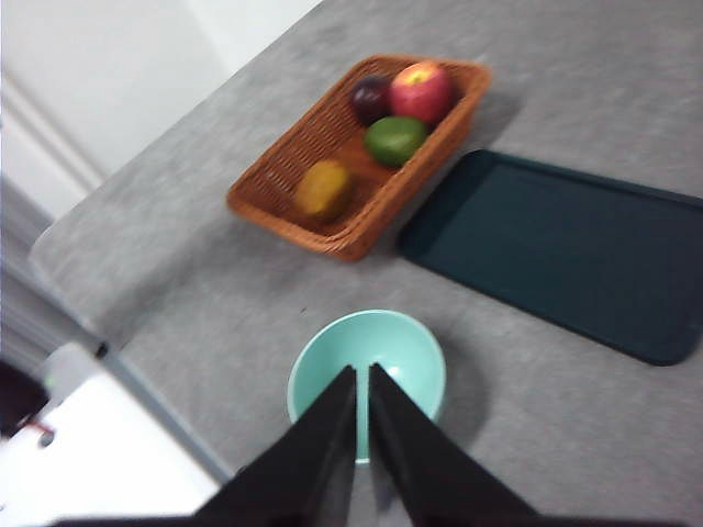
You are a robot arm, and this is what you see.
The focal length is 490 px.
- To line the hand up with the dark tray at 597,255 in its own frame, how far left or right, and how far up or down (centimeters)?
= 20.1 to the right, 7.6 down
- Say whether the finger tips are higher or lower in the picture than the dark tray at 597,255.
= Lower.
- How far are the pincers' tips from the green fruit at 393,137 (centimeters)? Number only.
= 43.5
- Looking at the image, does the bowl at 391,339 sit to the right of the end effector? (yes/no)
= Yes.
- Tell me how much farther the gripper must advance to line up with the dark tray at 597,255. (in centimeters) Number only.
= 29.3
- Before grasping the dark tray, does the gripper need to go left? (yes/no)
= No.
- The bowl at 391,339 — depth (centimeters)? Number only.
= 40.0
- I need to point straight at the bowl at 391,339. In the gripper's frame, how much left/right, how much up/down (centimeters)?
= 2.5 to the right, 13.2 down
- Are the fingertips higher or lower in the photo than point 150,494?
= Higher.
